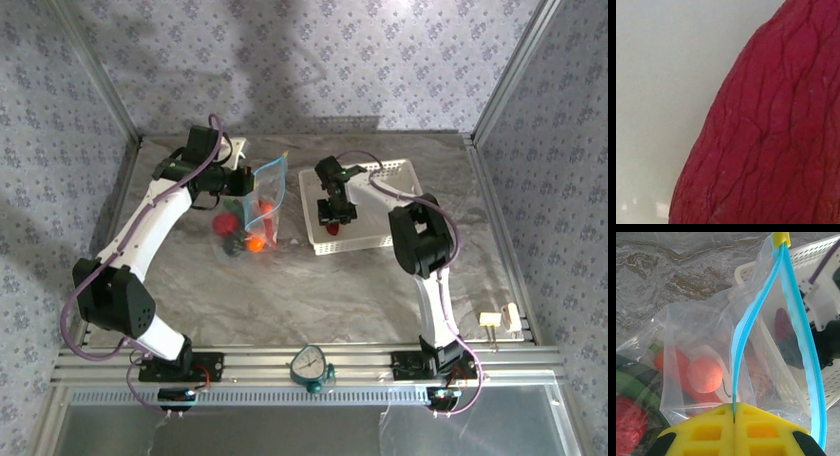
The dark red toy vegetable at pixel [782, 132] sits 5.9 cm from the camera.
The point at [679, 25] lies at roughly 8.7 cm from the camera.
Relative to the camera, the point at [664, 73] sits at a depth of 9.1 cm.
